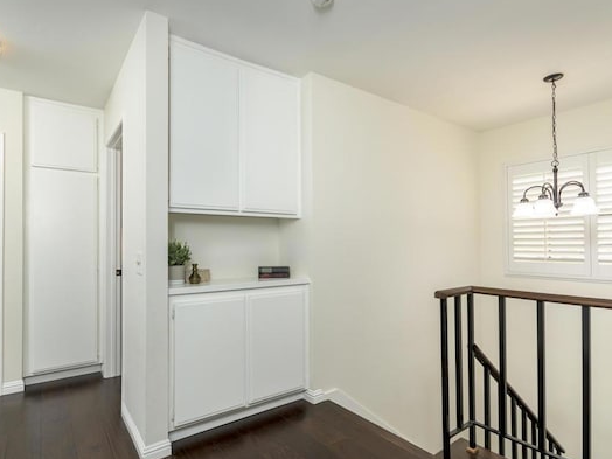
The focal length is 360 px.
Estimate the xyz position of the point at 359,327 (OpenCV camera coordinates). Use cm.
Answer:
(44, 82, 299)

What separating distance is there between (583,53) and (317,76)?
187 cm

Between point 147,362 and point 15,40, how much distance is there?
6.99 ft

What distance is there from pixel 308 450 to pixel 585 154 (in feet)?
12.3

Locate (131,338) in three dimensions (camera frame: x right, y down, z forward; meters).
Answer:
(-1.12, 0.70, 2.21)

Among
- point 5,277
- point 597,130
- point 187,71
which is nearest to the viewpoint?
point 187,71

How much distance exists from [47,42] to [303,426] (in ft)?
9.69

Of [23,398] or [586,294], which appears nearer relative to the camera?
[23,398]

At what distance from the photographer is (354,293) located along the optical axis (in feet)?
9.76

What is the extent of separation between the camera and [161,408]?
1975 millimetres

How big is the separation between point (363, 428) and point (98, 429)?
172 cm

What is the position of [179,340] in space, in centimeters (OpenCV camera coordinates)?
(-77, 67, 210)

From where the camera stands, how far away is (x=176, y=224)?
8.55 ft

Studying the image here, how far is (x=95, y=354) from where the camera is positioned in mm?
3142

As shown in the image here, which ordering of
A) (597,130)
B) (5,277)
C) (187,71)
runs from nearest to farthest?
(187,71)
(5,277)
(597,130)

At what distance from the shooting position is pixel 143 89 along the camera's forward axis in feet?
6.68

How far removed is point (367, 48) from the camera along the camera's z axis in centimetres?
246

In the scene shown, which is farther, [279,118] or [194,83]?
[279,118]

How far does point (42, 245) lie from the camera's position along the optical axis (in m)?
2.93

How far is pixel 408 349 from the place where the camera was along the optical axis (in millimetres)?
3443

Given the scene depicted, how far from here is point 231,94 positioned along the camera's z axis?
2.46m

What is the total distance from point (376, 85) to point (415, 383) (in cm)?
278
